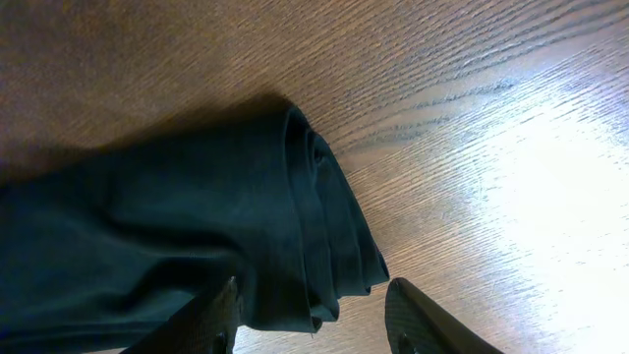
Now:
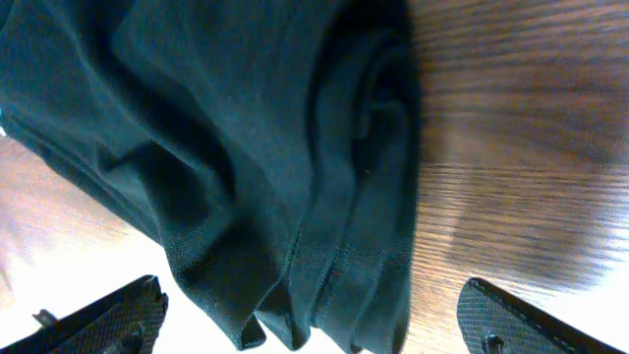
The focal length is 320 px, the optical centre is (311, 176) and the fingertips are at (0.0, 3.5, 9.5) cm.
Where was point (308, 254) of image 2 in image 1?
[315, 258]
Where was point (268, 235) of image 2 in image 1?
[284, 265]
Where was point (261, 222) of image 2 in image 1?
[275, 261]
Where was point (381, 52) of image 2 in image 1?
[312, 139]
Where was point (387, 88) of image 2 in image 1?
[318, 155]
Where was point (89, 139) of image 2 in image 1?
[89, 297]
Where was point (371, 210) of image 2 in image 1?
[335, 213]
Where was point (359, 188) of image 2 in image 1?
[324, 206]
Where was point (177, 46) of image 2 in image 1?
[176, 190]
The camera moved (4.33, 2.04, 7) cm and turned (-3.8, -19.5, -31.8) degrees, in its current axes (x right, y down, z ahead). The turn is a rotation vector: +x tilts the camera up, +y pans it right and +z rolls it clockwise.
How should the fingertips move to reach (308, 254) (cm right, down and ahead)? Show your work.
Match in image 1: (315, 258)
Lens distortion: small
With the camera's turn undone = (315, 258) rotated by (3.8, 19.5, 31.8) degrees = (381, 259)
Shift in x = 381 - 308 = 73 px
Pixels from centre = 381 - 311 = 70 px
Depth = (focal length * move right - pixels from centre * move ahead) / shift = (320 * 4.33 - 70 * 7) / 73 = (1385.6 - 490) / 73 = 895.6 / 73 = 12.3 cm
Right of the camera = (x - centre x) * depth / focal length = (308 - 311) * 12.3 / 320 = -0.1 cm
Down from the camera = (y - centre y) * depth / focal length = (254 - 176) * 12.3 / 320 = 3.0 cm
From the fingertips = (right, down, depth) - fingertips = (-0.1, 3.0, 12.3) - (0.0, 3.5, 9.5) = (-0.1, -0.5, 2.8) cm
Would closing now pinch that exact spot? no
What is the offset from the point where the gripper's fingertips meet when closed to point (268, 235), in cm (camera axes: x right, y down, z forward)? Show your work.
Match in image 1: (284, 265)
Lens distortion: small
With the camera's turn undone = (284, 265) rotated by (3.8, 19.5, 31.8) degrees = (351, 246)
Shift in x = 351 - 268 = 83 px
Pixels from centre = 351 - 311 = 40 px
Depth = (focal length * move right - pixels from centre * move ahead) / shift = (320 * 4.33 - 40 * 7) / 83 = (1385.6 - 280) / 83 = 1105.6 / 83 = 13.3 cm
Right of the camera = (x - centre x) * depth / focal length = (268 - 311) * 13.3 / 320 = -1.8 cm
Down from the camera = (y - centre y) * depth / focal length = (235 - 176) * 13.3 / 320 = 2.5 cm
From the fingertips = (right, down, depth) - fingertips = (-1.8, 2.5, 13.3) - (0.0, 3.5, 9.5) = (-1.8, -1.0, 3.8) cm
Would closing now pinch that exact spot? no
